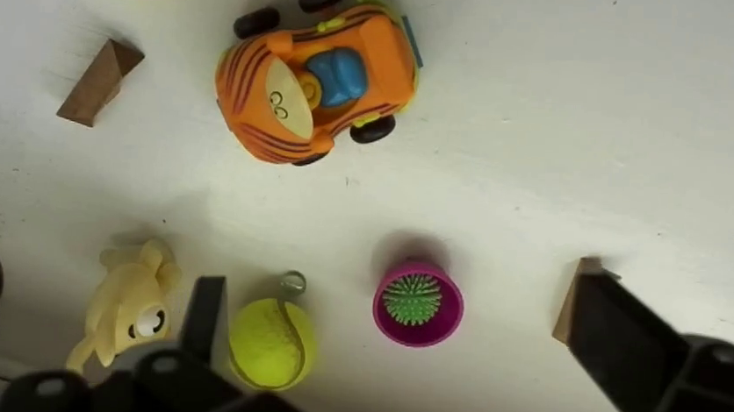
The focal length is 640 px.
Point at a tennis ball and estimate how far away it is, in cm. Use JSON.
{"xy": [271, 344], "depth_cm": 42.5}
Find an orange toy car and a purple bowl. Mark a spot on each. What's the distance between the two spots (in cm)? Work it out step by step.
Orange toy car: at (321, 80), depth: about 36.1 cm
Purple bowl: at (446, 318), depth: about 43.8 cm
Difference across the image: about 17.2 cm
Depth difference = 43.8 - 36.1 = 7.7 cm
Straight-line distance = sqrt(difference across the image^2 + depth difference^2) = sqrt(17.2^2 + 7.7^2) = 18.8 cm
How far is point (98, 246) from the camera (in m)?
0.478
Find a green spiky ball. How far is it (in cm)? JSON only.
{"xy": [413, 297], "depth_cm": 44.4}
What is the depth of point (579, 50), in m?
0.384
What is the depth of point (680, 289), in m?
0.435
